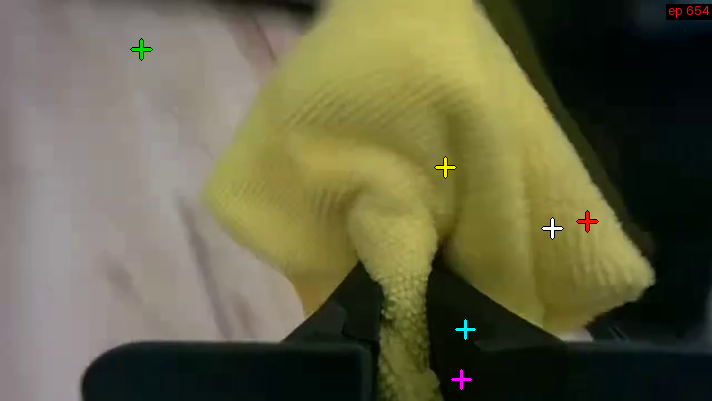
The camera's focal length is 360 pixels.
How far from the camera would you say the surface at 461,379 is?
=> 6.2 cm.
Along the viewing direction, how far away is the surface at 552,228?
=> 9.0 cm.
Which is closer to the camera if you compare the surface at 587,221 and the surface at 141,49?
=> The surface at 587,221.
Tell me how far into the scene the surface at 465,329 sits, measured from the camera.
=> 6.2 cm.
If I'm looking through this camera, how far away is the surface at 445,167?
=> 9.1 cm.
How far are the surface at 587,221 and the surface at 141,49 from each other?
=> 47.3 cm.
